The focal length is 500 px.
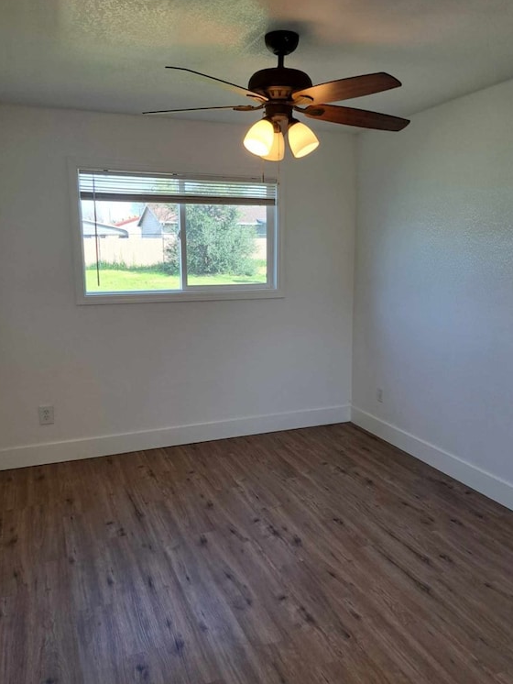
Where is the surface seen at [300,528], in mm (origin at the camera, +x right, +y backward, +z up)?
(235, -2728, -1005)

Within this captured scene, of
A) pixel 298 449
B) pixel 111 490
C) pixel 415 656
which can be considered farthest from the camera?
pixel 298 449

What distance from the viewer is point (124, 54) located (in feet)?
7.54

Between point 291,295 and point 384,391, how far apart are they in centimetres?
106

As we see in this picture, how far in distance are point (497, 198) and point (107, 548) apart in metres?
2.83

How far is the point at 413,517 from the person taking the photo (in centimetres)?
282

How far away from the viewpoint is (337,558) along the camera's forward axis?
8.07 feet

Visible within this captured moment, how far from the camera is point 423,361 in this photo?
350 centimetres

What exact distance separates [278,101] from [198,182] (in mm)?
1726

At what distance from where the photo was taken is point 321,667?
1.84 meters

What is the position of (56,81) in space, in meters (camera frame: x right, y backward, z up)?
(-1.09, -2.68, 1.42)

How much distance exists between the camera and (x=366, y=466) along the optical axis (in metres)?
3.49

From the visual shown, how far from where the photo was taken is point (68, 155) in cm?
330

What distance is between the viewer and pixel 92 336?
11.6ft

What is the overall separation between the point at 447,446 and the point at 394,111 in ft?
7.39

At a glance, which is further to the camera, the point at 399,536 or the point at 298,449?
the point at 298,449

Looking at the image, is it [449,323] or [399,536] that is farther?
[449,323]

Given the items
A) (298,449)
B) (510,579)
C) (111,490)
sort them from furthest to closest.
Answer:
(298,449), (111,490), (510,579)

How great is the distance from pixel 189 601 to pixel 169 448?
1.71m

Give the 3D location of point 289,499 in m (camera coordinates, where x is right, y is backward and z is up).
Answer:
(0.20, -3.05, -0.95)

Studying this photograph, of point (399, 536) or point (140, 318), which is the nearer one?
point (399, 536)

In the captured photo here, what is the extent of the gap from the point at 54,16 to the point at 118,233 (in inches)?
66.7

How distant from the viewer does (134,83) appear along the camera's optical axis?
2724mm
